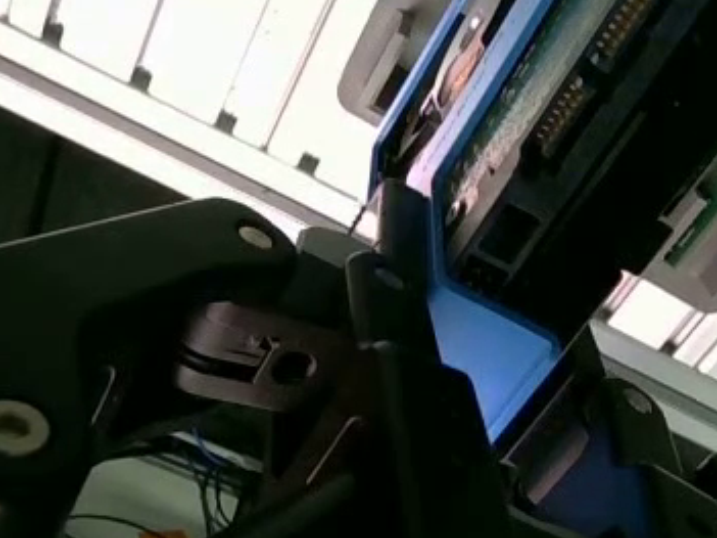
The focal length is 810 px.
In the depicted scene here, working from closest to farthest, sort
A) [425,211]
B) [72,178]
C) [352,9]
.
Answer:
1. [425,211]
2. [352,9]
3. [72,178]

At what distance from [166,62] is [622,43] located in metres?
0.273

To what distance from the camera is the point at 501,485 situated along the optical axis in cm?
8.3

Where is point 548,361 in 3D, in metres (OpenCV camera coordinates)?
(0.032, 0.015, 0.134)

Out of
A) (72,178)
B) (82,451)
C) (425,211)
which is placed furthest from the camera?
(72,178)

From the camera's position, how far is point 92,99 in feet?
1.202

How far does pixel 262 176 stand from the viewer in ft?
1.226

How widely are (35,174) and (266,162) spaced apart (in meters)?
1.033

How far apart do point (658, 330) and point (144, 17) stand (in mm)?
274

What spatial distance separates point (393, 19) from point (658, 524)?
0.886ft

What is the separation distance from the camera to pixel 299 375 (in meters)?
0.112

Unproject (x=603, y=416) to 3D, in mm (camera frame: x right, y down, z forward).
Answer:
(36, 22, 116)

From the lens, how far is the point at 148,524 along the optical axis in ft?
4.727

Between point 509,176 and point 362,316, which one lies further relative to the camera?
point 509,176

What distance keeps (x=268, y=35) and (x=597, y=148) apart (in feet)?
0.810

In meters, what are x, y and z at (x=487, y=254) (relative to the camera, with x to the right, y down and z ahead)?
(0.021, -0.002, 0.131)

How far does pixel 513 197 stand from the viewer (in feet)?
0.415

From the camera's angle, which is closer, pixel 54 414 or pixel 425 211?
pixel 54 414

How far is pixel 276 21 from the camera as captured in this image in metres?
0.341

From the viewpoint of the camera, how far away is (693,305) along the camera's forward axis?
37.2 centimetres

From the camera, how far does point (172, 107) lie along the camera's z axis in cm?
36.4

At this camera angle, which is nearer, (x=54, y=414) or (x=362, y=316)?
(x=54, y=414)

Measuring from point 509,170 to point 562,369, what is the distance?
0.112 ft
